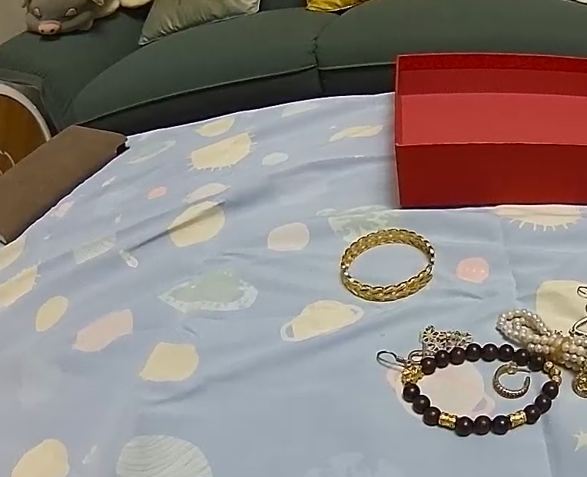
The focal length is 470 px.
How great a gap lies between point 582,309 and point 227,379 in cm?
19.2

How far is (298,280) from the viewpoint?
29.2 centimetres

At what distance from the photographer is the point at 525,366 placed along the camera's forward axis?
20.0 cm

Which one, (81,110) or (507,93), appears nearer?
(507,93)

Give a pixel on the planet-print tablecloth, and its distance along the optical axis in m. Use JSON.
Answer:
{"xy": [125, 328], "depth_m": 0.298}

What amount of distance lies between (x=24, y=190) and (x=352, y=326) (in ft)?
1.627

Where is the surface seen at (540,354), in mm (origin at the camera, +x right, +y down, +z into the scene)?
(117, 53, 199)

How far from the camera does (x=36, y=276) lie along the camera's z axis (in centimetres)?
39.5

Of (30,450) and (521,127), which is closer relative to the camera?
(30,450)

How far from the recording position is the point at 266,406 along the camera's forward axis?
219mm

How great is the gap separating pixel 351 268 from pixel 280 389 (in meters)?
0.093

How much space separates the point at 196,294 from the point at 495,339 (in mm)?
186

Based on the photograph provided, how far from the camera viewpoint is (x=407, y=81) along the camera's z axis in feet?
1.633

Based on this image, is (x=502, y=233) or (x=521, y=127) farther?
(x=521, y=127)

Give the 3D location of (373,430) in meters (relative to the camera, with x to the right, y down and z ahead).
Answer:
(0.033, 0.084, 0.195)

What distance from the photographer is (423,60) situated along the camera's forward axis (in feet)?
1.579

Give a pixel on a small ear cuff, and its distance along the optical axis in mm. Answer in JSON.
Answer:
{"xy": [509, 379], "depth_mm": 198}

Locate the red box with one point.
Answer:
(540, 144)

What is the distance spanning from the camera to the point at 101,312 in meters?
0.321

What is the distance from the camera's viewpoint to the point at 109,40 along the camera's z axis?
1.360 meters
